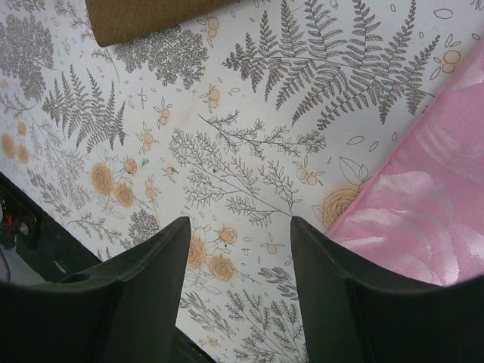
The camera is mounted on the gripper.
| the brown cloth napkin at [118, 20] from gripper fingertips (cm) | 24.5 |
